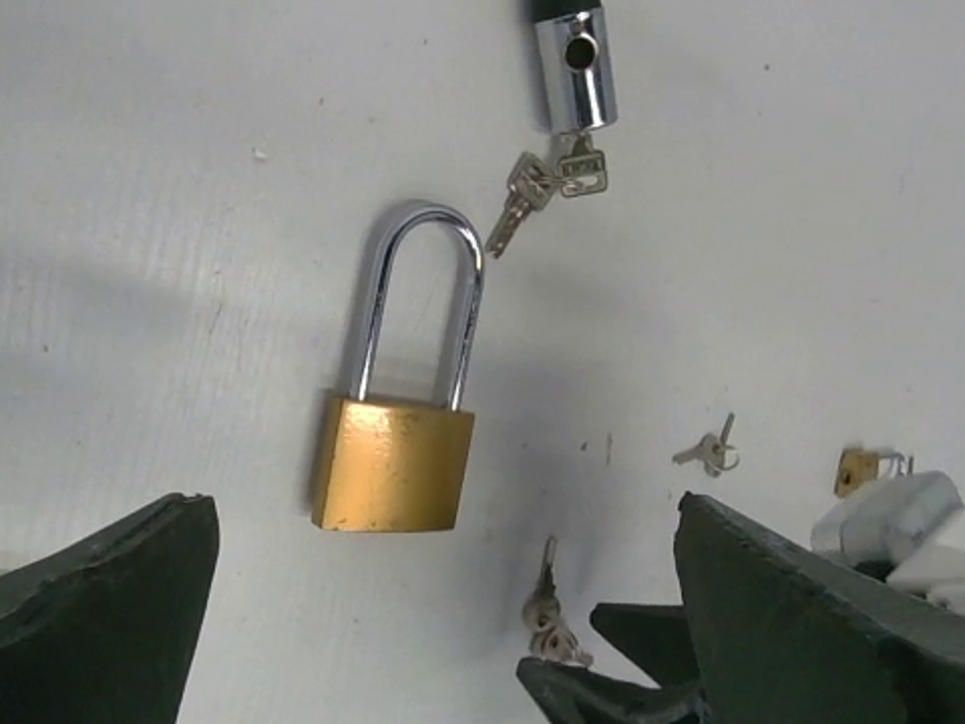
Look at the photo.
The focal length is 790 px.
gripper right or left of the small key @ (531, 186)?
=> left
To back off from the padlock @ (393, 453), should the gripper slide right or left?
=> right
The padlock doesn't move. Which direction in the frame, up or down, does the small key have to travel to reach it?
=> down
